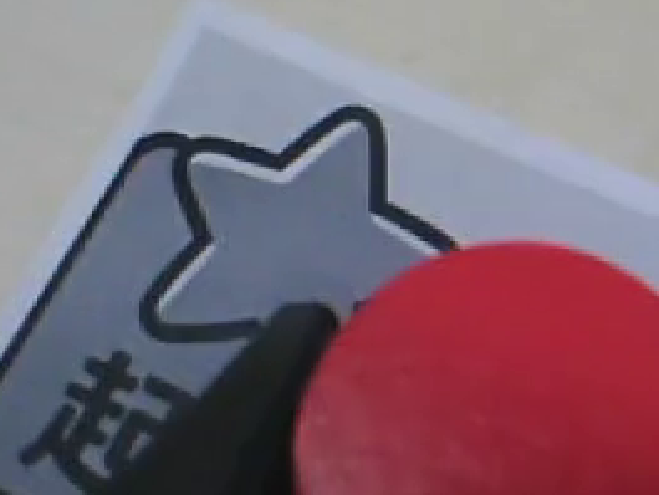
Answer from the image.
The distance from the camera to the point at x=396, y=364 is 0.10 m.
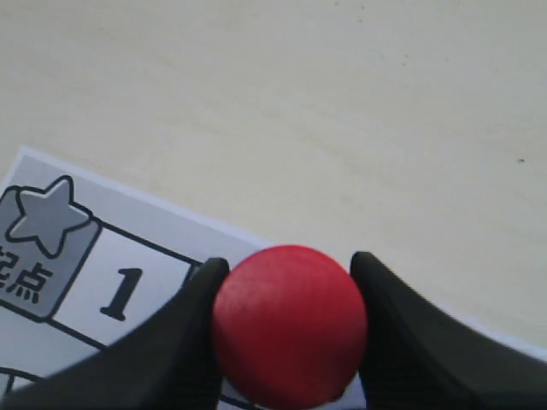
The distance from the camera to the point at x=38, y=90 is 0.22 m.
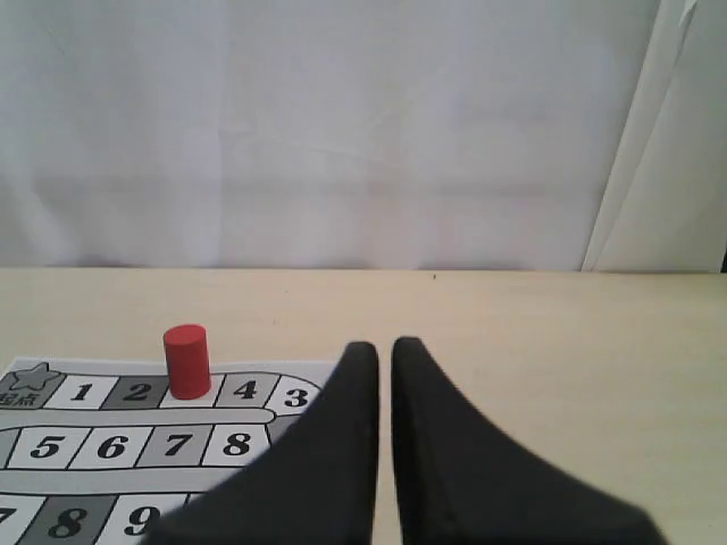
The distance from the camera to the point at x=139, y=330 is 0.58 m.
